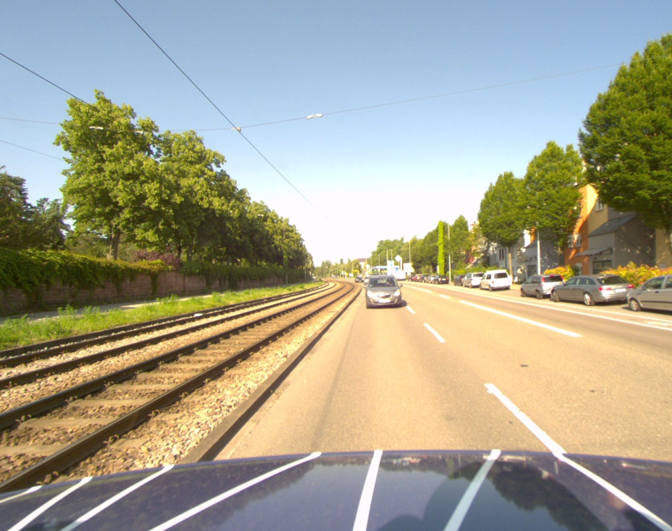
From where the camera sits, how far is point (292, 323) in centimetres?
1357

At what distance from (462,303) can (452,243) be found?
134 feet

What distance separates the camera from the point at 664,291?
36.4 feet

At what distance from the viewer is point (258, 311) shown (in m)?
19.1

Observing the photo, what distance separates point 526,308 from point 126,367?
14.5m

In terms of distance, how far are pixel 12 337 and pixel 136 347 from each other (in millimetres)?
2741

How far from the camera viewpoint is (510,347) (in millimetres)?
7056

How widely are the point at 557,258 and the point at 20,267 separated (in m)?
37.8

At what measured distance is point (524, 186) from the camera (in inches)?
1151

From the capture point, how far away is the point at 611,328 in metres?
8.92

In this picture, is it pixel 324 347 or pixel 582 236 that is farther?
pixel 582 236

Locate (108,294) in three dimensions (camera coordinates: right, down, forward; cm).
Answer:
(-1253, 170, 2143)

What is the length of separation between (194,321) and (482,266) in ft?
133

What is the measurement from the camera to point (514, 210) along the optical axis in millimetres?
35175

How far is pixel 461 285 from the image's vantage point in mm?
41344

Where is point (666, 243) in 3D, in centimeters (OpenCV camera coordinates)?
(2093, -141, 1954)

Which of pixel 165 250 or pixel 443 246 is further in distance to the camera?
pixel 443 246

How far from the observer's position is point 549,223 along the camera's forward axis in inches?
1026

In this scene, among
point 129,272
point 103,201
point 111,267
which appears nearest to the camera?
point 111,267

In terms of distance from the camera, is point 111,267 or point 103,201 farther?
point 103,201

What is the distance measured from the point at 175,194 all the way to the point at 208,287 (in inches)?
361

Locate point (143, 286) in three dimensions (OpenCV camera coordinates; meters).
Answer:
(-12.29, 1.44, 24.56)

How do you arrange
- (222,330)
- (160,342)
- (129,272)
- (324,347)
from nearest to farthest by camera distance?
(324,347) < (160,342) < (222,330) < (129,272)
